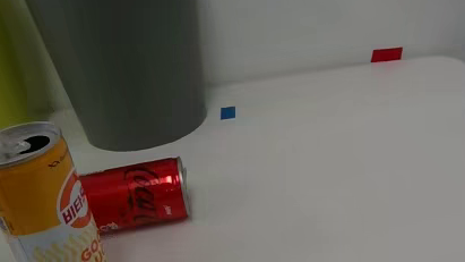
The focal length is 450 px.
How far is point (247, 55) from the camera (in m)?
0.636
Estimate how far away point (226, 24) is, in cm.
61.0
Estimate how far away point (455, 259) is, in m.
0.308
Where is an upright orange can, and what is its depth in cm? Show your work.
Position in the image: (51, 224)
Opposite edges: (10, 247), (88, 208)
Size in the image = √((88 − 10)² + (247 − 208)²) = 87 px
Actual size ≈ 4.9 cm
Distance = focal length × actual size / size in the image = 450 × 4.9 / 87 = 25.3 cm
